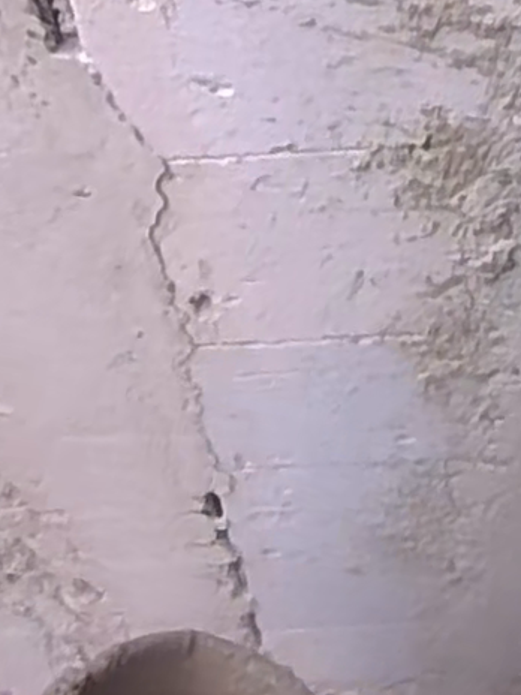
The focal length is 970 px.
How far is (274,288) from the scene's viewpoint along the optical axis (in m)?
0.780

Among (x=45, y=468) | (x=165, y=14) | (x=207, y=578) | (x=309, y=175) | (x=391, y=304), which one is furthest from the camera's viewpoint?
(x=207, y=578)

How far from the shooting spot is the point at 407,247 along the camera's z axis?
0.745 metres

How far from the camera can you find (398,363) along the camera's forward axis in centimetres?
84.9

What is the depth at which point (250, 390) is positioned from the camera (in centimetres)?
87.8

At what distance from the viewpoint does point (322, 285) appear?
0.777m

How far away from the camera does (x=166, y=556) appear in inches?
43.72

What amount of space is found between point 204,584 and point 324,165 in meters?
0.640

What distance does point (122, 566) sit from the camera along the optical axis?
1.135m

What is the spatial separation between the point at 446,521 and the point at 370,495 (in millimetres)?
99

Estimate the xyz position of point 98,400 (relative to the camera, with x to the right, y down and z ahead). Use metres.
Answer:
(-0.144, 0.048, 0.879)

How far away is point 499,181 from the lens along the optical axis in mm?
690

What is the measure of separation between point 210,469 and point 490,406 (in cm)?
28.5

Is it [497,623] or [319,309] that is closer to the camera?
[319,309]

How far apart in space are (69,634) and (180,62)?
84.5 cm

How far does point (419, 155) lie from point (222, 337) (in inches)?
9.54

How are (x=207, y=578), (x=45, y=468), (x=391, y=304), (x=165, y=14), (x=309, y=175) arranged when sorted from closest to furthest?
1. (x=165, y=14)
2. (x=309, y=175)
3. (x=391, y=304)
4. (x=45, y=468)
5. (x=207, y=578)

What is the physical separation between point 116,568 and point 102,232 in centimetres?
53.6

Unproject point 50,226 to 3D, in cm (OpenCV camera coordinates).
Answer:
(-15.2, -8.7, 72.7)

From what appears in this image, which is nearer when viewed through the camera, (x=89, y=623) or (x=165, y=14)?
(x=165, y=14)

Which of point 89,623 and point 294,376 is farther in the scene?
point 89,623

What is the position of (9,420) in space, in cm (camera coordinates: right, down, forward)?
(-23.0, 6.8, 91.6)

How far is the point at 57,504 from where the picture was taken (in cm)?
102.7
